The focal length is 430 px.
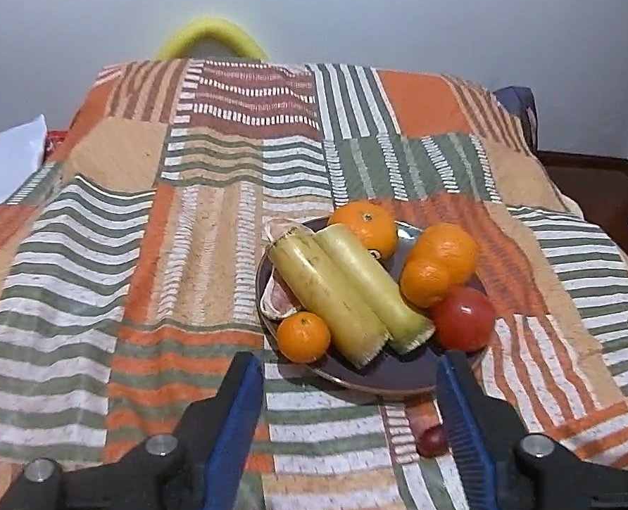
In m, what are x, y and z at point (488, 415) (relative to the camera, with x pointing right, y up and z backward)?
(0.037, -0.034, -0.082)

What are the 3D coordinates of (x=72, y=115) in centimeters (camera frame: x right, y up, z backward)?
(-84.4, 47.2, -127.1)

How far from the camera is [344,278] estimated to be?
299 millimetres

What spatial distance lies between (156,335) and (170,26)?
1.200 m

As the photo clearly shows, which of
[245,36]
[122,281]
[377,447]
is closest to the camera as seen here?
[377,447]

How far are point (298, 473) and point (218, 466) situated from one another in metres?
0.181

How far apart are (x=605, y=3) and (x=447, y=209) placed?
5.322ft

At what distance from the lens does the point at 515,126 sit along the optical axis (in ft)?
2.073

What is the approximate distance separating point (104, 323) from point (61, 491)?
0.245 meters

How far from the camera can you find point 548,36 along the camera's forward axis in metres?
1.348

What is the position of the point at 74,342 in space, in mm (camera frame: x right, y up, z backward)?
(-173, -62, -272)

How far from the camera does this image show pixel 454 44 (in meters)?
1.348

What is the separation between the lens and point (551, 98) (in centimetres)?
154.8

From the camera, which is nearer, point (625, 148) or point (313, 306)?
point (313, 306)

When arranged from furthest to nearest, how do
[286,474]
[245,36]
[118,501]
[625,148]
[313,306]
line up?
[625,148] > [245,36] > [313,306] > [286,474] > [118,501]

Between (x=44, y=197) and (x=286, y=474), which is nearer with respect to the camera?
(x=286, y=474)

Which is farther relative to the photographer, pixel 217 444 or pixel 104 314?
pixel 104 314

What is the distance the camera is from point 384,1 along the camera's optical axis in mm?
1215

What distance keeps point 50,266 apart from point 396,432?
29.2 cm

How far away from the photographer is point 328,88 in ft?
2.056

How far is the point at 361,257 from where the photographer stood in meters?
0.318

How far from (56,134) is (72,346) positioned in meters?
0.643

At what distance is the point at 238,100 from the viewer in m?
0.564
